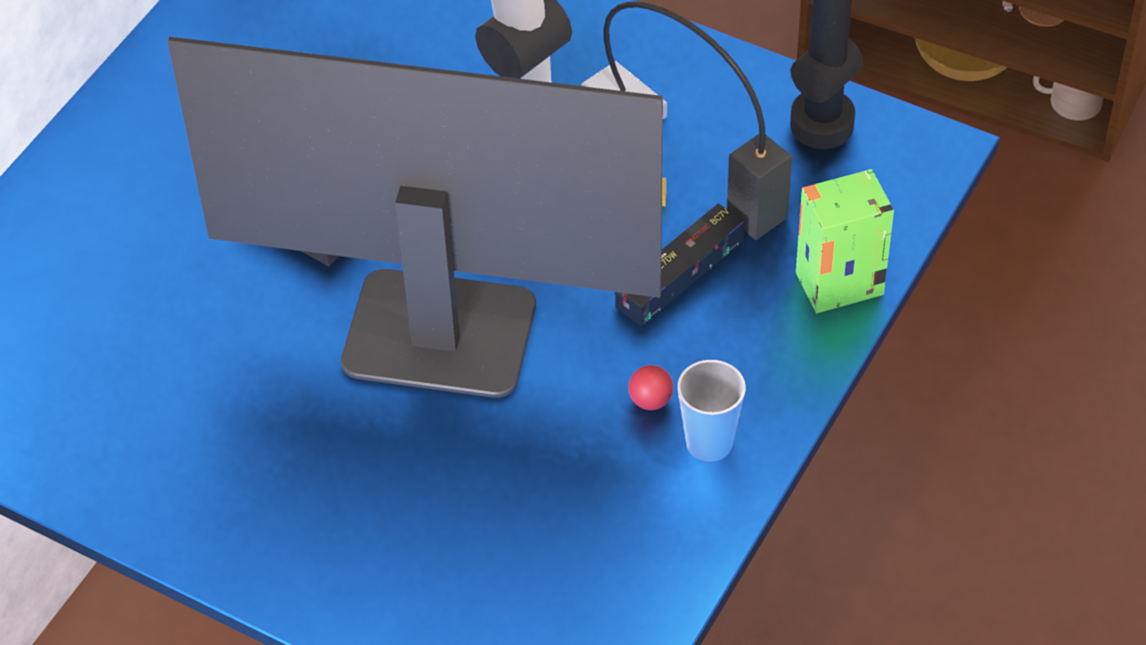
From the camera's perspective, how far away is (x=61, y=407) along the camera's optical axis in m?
3.111

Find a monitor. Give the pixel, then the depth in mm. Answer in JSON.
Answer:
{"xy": [427, 194], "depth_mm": 2938}

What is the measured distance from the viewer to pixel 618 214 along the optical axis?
291.5 centimetres

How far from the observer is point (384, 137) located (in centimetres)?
288.6

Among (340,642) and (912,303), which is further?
(912,303)

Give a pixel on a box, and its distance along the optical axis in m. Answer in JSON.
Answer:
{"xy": [844, 241], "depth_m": 3.076}

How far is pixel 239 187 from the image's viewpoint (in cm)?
300.4

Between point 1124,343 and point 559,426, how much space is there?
58.54 inches

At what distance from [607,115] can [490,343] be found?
1.503 feet

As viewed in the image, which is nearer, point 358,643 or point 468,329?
point 358,643

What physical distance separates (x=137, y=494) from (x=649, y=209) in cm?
69.9

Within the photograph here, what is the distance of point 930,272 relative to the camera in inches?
170.71

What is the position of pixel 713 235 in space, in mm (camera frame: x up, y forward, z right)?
(109, 3204, 175)

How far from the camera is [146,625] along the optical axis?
3943mm

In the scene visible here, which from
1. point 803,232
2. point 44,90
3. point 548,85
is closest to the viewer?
point 548,85

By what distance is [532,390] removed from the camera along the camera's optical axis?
3.111 m

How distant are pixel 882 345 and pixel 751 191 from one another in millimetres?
1118

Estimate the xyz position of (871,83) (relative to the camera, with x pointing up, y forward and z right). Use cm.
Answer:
(42.8, 460.3, 53.6)

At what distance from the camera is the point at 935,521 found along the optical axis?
4.029 metres
